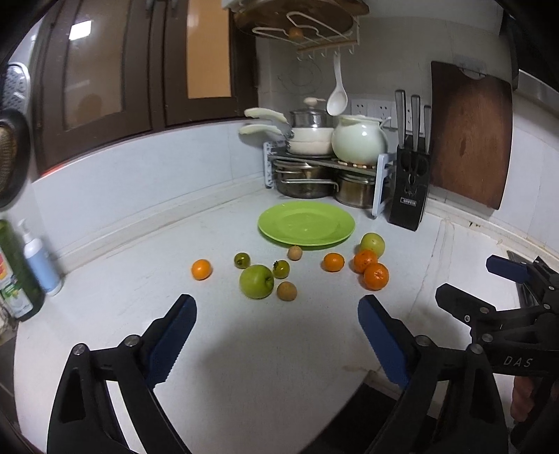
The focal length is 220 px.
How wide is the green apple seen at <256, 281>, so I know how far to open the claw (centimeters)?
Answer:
Best guess: 5.0cm.
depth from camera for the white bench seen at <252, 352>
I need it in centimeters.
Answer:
The camera is 23.0cm from the white bench seen at <252, 352>.
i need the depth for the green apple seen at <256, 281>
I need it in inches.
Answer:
11.4in.
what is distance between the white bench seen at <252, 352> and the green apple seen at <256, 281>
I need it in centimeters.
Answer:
9.7cm
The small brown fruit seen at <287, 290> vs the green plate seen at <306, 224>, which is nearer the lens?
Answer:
The small brown fruit.
